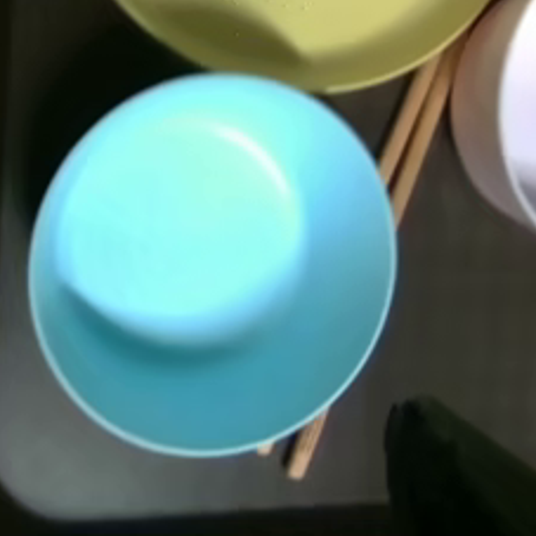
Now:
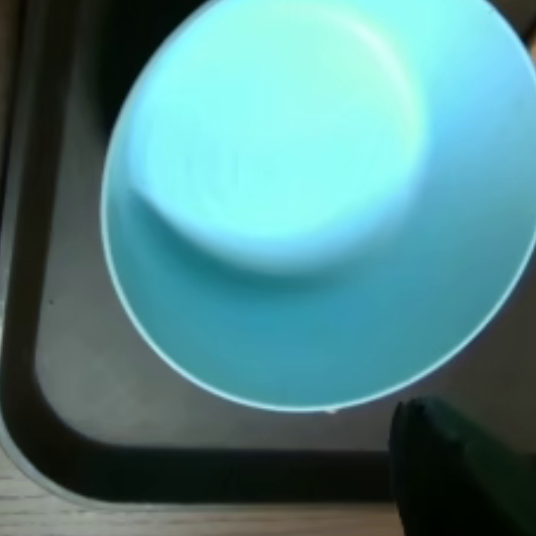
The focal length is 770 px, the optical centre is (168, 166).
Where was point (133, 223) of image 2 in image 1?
[63, 310]
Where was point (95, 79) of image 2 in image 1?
[22, 194]
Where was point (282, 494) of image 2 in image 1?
out of view
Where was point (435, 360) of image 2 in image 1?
[324, 401]
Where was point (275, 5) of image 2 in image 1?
[164, 122]
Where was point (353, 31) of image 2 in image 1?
[231, 138]
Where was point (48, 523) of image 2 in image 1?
out of view
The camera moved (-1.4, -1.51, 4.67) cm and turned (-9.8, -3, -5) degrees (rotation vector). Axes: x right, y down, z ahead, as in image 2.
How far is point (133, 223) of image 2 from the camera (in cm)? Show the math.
Same point in image 1: (63, 310)
Lens distortion: small
Corrected for the turn = (63, 310) rotated by (9.8, 3, 5) degrees = (99, 169)
Shift in y = 169 - 223 = -54 px
Pixels from centre = 169 - 166 = 3 px
Depth = (focal length · move down - pixels from centre · move ahead) / shift = (770 · (-1.51) - 3 · 4.67) / (-54) = (-1162.7 - 14.01) / (-54) = -1176.71 / (-54) = 21.8 cm
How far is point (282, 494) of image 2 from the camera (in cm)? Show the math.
Same point in image 1: out of view, so can't triangulate
Depth by eye ≈ 26.0 cm
